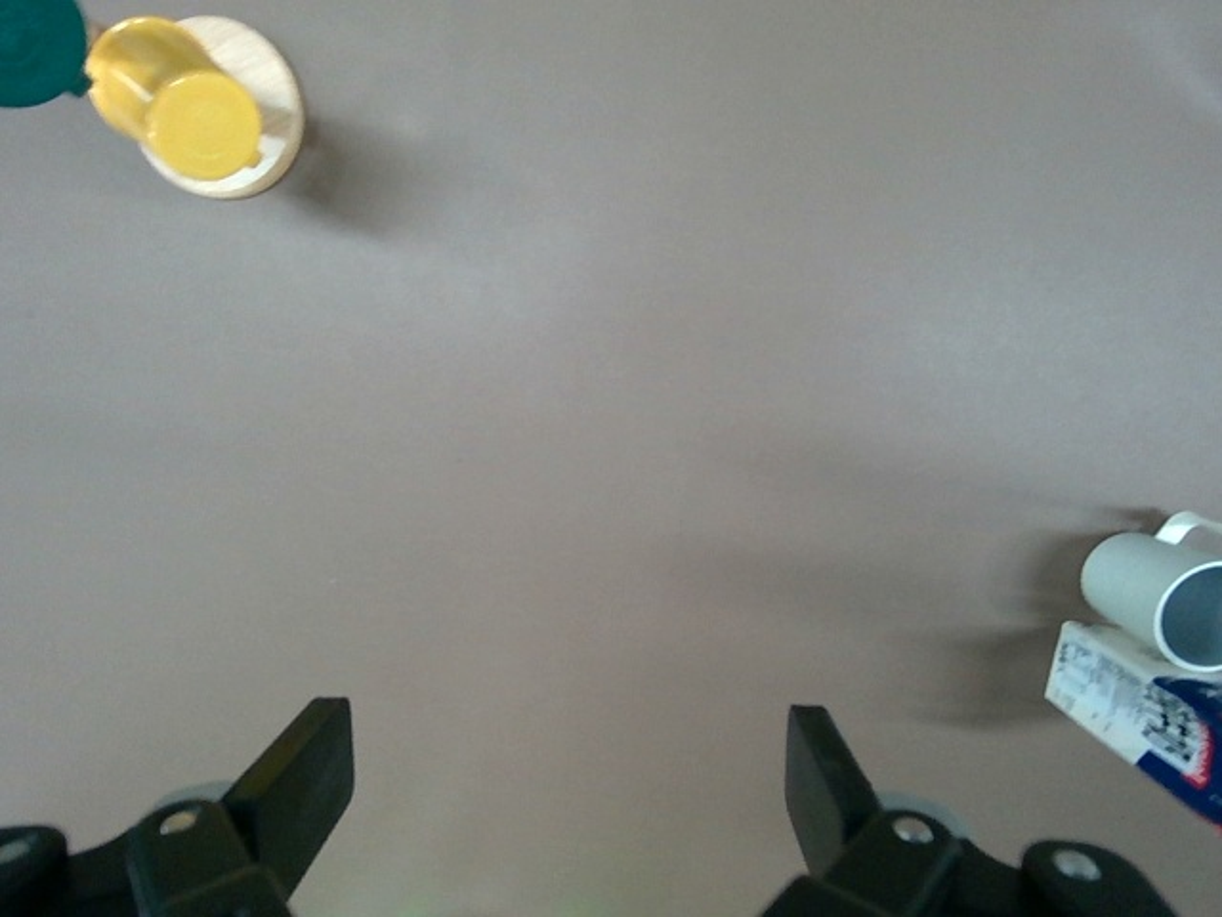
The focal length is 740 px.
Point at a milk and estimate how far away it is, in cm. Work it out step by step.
Position in the image: (1142, 700)
Endpoints: (1120, 757), (1183, 671)
Size in the image = sqrt((1183 - 1120)^2 + (757 - 671)^2) = 107 px
True size ≈ 8.0 cm
Distance = focal length * true size / size in the image = 740 * 8.0 / 107 = 55.3 cm
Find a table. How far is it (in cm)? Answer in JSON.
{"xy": [569, 765], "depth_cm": 65.9}
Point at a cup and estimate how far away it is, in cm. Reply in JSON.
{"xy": [1156, 587], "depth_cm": 53.9}
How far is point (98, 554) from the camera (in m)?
0.634
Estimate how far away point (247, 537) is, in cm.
63.0
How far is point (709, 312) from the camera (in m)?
0.594
